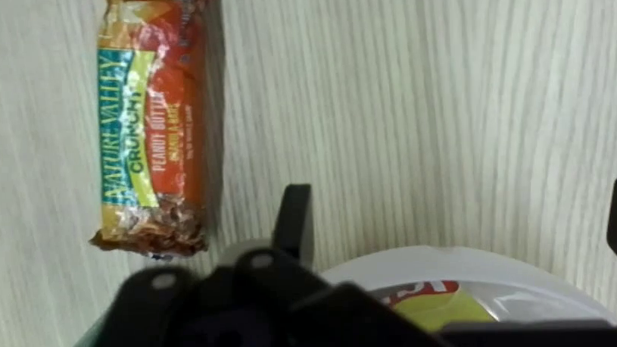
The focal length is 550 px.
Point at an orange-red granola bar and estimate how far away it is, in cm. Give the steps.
Location: (152, 109)
Endpoints: (98, 110), (207, 113)
Size in pixels = √((207 - 98)² + (113 - 110)²) = 109 px
True size ≈ 4.3 cm
Distance = focal length × true size / size in pixels = 550 × 4.3 / 109 = 21.7 cm
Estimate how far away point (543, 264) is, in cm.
27.0
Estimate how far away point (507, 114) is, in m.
0.25
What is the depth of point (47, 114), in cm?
25.3
